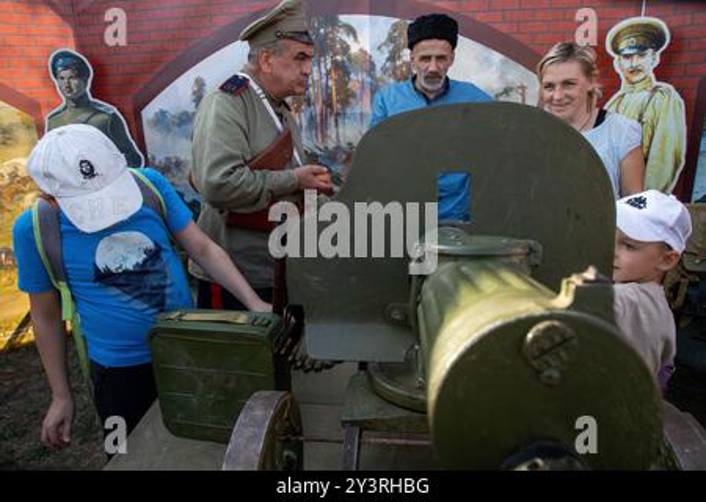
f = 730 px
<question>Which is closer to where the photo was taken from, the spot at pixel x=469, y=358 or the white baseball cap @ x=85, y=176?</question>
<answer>Should be the spot at pixel x=469, y=358.</answer>
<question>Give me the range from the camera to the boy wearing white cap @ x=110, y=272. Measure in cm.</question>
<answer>I'd estimate 179 centimetres.</answer>
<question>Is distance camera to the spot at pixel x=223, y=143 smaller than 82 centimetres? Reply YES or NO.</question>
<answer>NO</answer>
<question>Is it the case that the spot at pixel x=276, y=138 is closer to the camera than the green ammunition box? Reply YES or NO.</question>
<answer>NO</answer>
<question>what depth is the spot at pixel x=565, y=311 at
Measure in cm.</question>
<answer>It's 108 centimetres away.</answer>
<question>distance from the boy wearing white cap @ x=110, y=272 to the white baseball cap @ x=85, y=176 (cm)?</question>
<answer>Around 24 centimetres.</answer>
